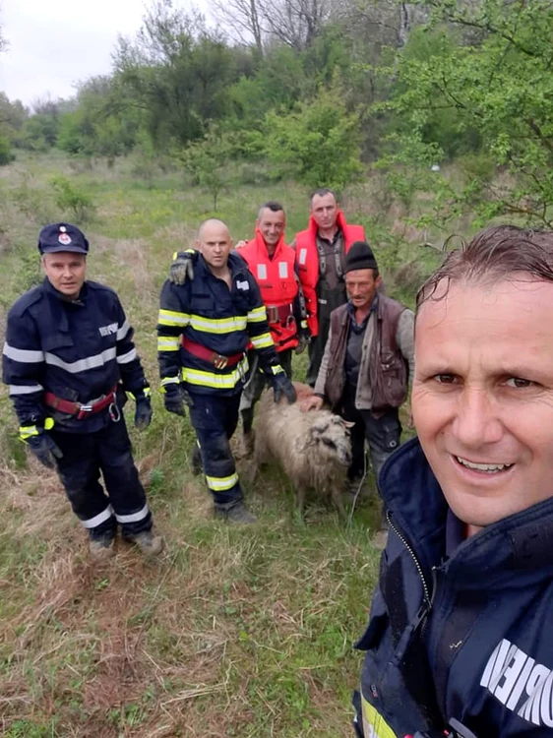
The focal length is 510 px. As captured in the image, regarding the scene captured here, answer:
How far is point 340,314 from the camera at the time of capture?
3939mm

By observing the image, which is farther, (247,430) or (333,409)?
(247,430)

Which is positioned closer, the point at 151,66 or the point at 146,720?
the point at 146,720

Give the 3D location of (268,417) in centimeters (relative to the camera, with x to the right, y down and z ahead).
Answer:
(-8, 45, 468)

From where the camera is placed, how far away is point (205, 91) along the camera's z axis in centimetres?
2689

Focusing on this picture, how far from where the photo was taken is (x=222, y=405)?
4.24 m

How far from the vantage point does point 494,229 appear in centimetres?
107

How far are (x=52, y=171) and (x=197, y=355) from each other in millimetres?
30715

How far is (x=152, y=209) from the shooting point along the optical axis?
18.6 meters

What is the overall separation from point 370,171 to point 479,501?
1604cm

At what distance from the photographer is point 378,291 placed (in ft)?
12.3

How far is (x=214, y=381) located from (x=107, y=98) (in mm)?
32798

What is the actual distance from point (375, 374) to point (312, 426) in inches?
29.0

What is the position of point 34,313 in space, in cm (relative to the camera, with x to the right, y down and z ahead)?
(-153, -35, 323)

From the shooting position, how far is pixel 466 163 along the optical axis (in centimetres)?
956

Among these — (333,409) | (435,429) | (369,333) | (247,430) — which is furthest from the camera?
(247,430)

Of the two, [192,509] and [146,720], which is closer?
[146,720]

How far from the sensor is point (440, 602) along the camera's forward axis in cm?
106

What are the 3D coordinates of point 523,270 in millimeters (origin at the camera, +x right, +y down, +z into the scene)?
(432, -173, 890)

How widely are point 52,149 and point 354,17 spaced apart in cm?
3089

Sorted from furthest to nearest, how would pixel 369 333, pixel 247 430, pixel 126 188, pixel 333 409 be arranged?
1. pixel 126 188
2. pixel 247 430
3. pixel 333 409
4. pixel 369 333

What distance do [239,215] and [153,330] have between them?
9669 millimetres

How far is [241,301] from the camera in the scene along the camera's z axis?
4086 millimetres
